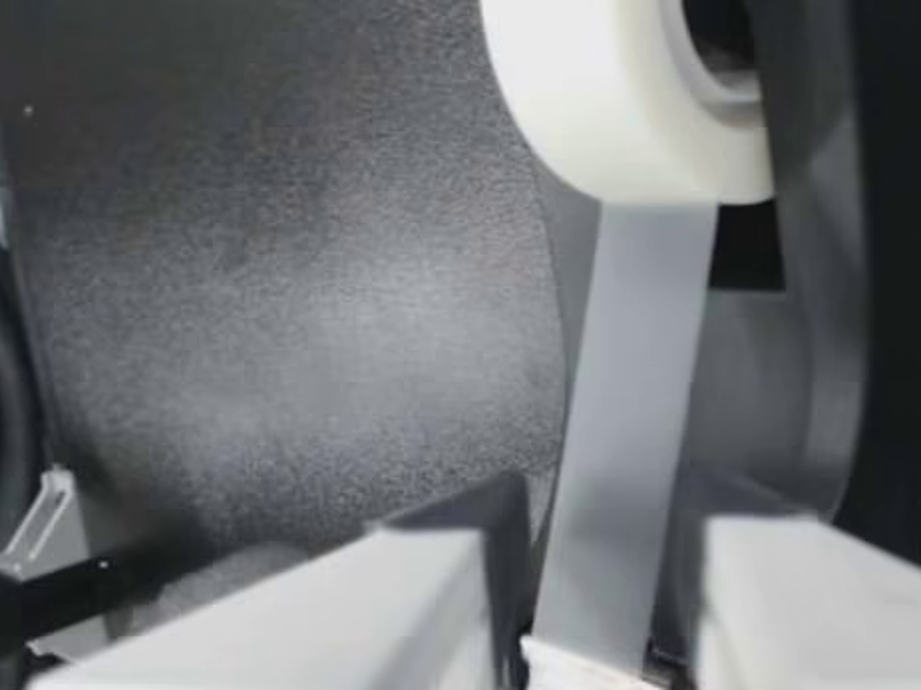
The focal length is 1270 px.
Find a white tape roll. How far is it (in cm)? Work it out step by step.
Location: (613, 98)
Edges: (508, 102), (758, 102)
Span in pixels = 758 - 508 = 250 px
True span ≈ 2.8 cm
Distance = focal length · true span / span in pixels = 1270 · 2.8 / 250 = 14.2 cm
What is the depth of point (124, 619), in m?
0.40
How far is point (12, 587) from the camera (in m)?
0.37
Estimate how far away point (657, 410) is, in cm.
15.1
